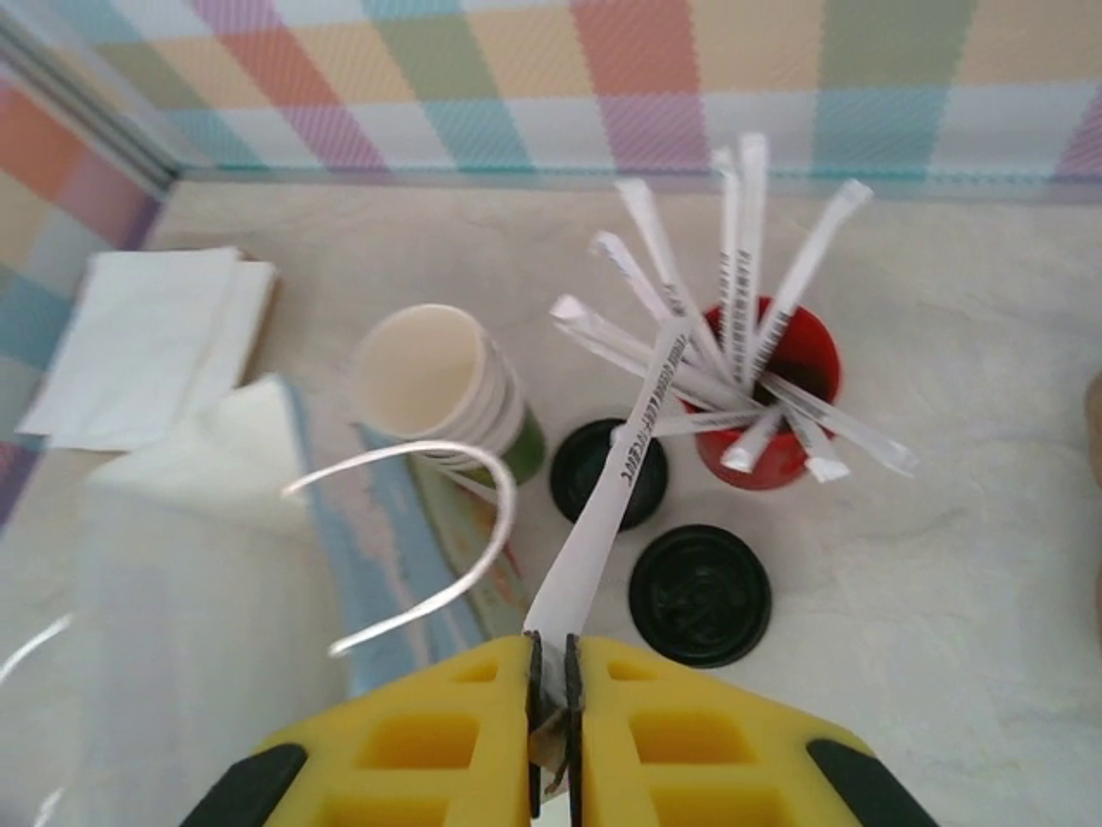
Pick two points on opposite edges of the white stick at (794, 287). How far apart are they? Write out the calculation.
Real size ~ 11.4 cm
Endpoints: (756, 349), (860, 182)
Size in the image = sqrt((860 - 756)**2 + (349 - 182)**2) = 197 px
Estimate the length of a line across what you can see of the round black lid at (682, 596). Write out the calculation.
Real size ~ 9.1 cm
Endpoints: (629, 596), (770, 596)
Size in the image = 770 - 629 = 141 px
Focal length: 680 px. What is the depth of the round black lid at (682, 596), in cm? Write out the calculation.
Distance from the camera = focal length * real size / size in the image = 680 * 9.1 / 141 = 43.9 cm
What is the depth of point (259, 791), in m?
0.057
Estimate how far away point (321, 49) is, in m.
0.599
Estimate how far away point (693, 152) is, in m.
0.597
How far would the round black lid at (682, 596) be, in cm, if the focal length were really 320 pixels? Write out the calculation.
Distance from the camera = focal length * real size / size in the image = 320 * 9.1 / 141 = 20.7 cm
